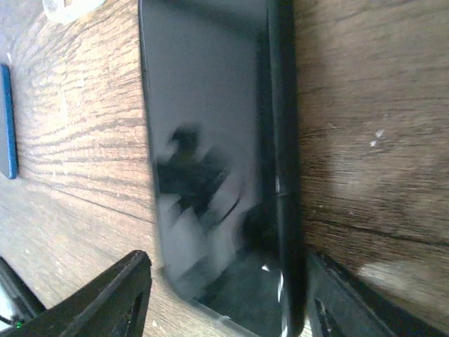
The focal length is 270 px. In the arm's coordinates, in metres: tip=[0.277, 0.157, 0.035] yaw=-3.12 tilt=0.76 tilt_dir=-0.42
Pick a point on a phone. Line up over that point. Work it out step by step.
Phone: at (219, 69)
Where the gripper would land: (245, 257)
Offset right in the picture ≈ -0.011 m
Offset up in the picture ≈ 0.069 m
Picture right, in the arm's axes = (cos(yaw), sin(yaw)) = (cos(-3.12), sin(-3.12)) = (-1.000, -0.022)
Picture up, in the arm's axes = (-sin(yaw), cos(yaw)) = (0.022, -1.000)
Move = offset right * picture right + offset up * picture up = -0.011 * (-1.000, -0.022) + 0.069 * (0.022, -1.000) = (0.013, -0.069) m
Target = tip + move = (0.277, 0.157) + (0.013, -0.069) = (0.290, 0.088) m
Distance to move = sqrt(0.013^2 + (-0.069)^2) = 0.070 m
Already lined up (within 0.02 m)? 0.070 >= 0.02, so no
